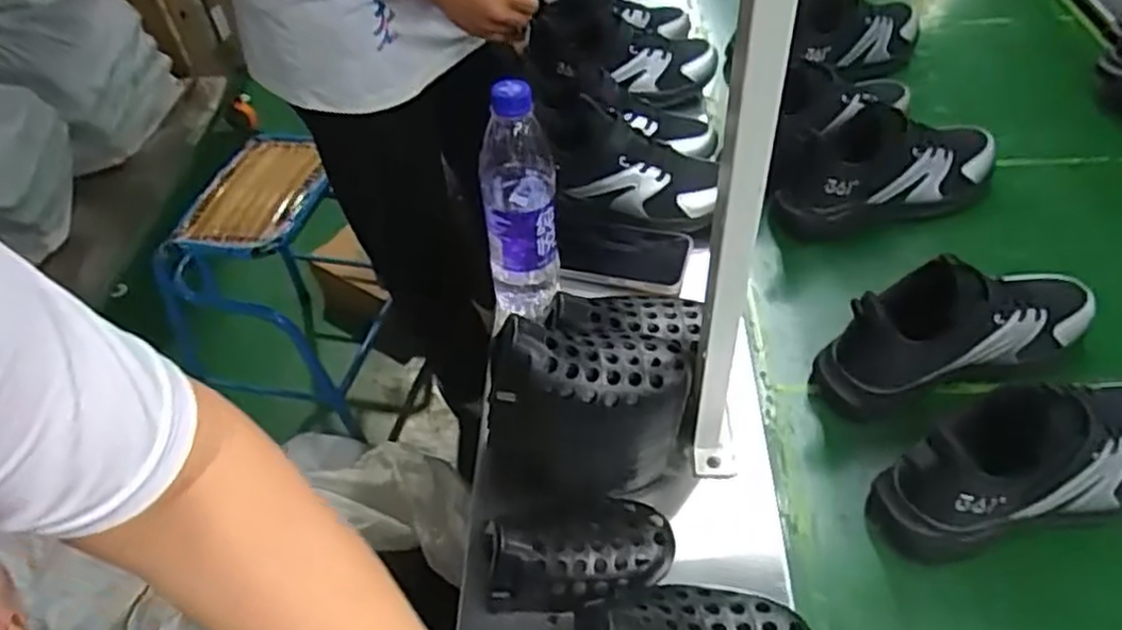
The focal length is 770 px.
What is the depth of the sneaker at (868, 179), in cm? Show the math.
Edges: (769, 189), (994, 139)
Real size across the line of sight ≈ 24.7 cm
Apparent size = √((994 - 769)² + (189 - 139)²) = 230 px
Depth = focal length × real size / apparent size = 770 × 24.7 / 230 = 82.7 cm
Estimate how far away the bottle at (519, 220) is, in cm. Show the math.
Edges: (508, 78), (534, 321)
Real size across the line of sight ≈ 21.8 cm
Apparent size = √((534 - 508)² + (321 - 78)²) = 244 px
Depth = focal length × real size / apparent size = 770 × 21.8 / 244 = 68.8 cm
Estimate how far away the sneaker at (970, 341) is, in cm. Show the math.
Edges: (809, 382), (1093, 294)
Real size across the line of sight ≈ 25.3 cm
Apparent size = √((1093 - 809)² + (382 - 294)²) = 297 px
Depth = focal length × real size / apparent size = 770 × 25.3 / 297 = 65.6 cm
